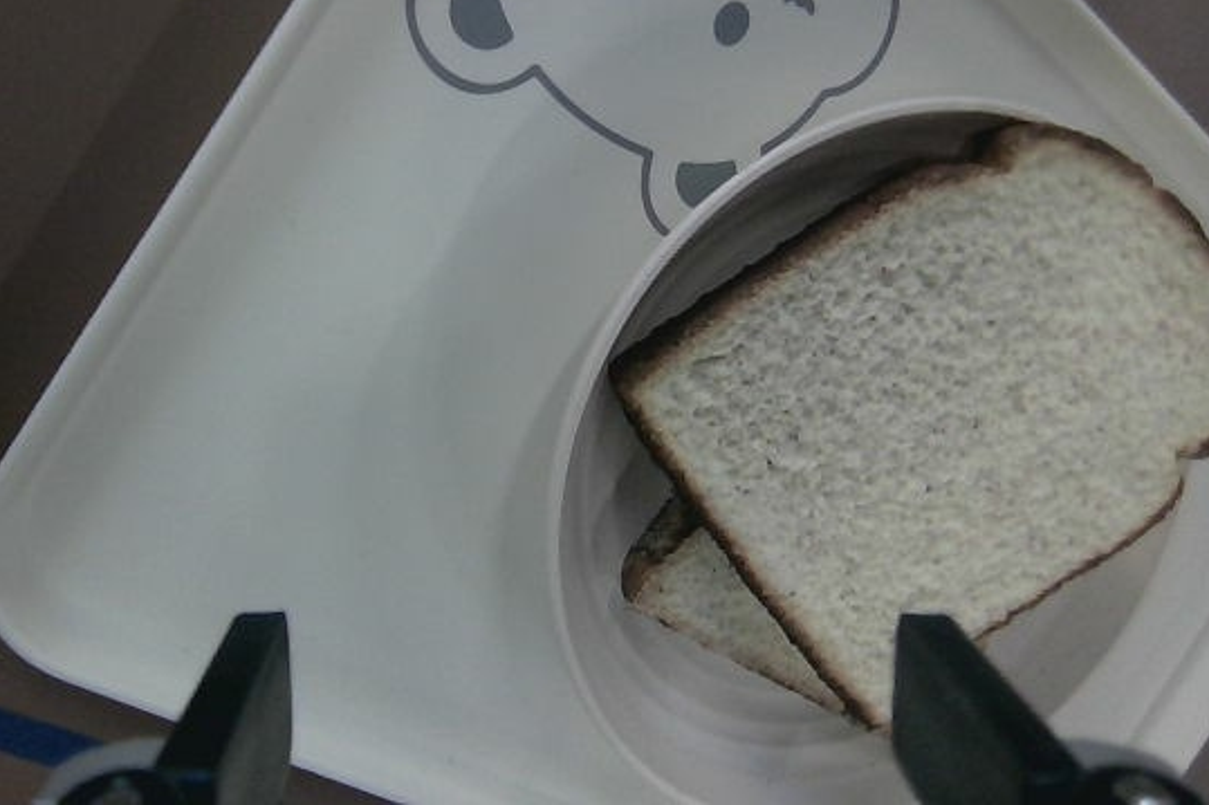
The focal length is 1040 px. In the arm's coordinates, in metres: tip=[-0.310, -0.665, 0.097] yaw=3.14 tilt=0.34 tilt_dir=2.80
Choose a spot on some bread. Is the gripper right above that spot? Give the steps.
Bread: at (943, 402)
Where the gripper would land: (425, 426)
Error right in the image ≈ 0.115 m
Error up in the image ≈ 0.006 m
Image right, in the arm's axes = (cos(yaw), sin(yaw)) = (cos(3.14), sin(3.14)) = (-1.000, 0.002)
Image up, in the arm's axes = (-sin(yaw), cos(yaw)) = (-0.002, -1.000)
Move = error right × image right + error up × image up = 0.115 × (-1.000, 0.002) + 0.006 × (-0.002, -1.000) = (-0.115, -0.006) m
Target = tip + move = (-0.310, -0.665) + (-0.115, -0.006) = (-0.425, -0.671) m
Distance to move = √((-0.115)² + (-0.006)²) = 0.115 m
Lined up (within 0.02 m)? 0.115 ≥ 0.02, so no
